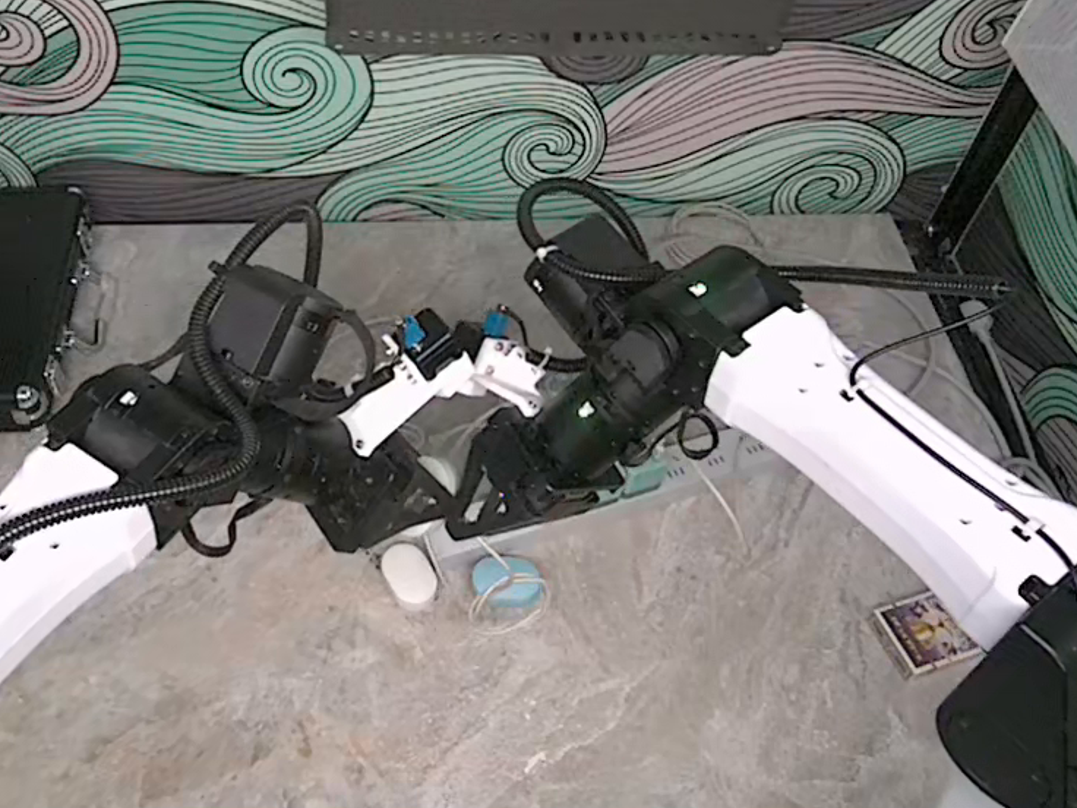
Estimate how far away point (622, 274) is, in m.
0.65
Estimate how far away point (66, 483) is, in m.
0.50
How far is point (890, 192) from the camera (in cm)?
124.3
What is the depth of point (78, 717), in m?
0.88
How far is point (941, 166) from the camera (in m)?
1.21
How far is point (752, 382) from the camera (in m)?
0.54
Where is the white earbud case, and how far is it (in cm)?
(408, 574), 93.4 cm
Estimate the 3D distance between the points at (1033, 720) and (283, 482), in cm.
38.3
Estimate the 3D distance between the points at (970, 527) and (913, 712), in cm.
49.0
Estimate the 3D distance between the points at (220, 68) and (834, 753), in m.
0.86
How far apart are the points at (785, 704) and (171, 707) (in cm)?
50.9
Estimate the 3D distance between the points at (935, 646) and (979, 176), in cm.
56.1
